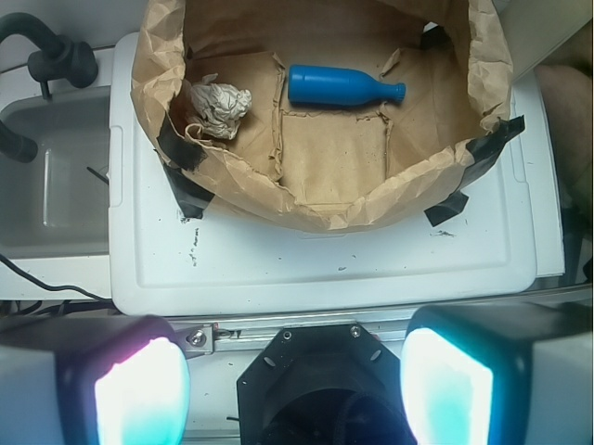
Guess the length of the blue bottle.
about 116mm

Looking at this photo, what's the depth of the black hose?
about 291mm

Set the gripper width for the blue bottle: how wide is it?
about 37mm

